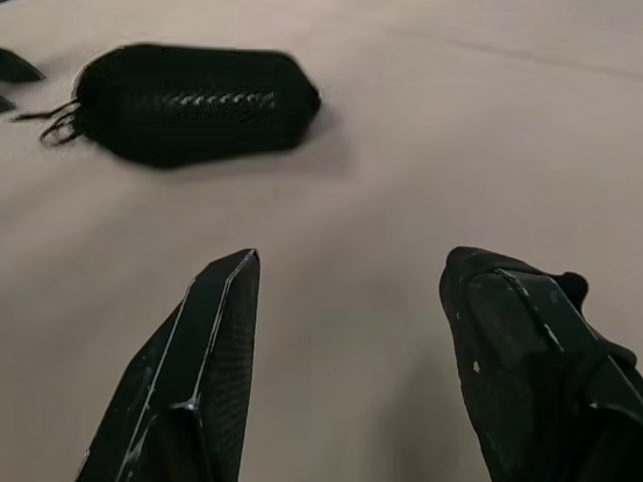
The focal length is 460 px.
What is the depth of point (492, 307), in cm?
7.3
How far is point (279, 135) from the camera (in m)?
0.231
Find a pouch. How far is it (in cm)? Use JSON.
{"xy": [195, 100], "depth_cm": 22.5}
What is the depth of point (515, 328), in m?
0.067
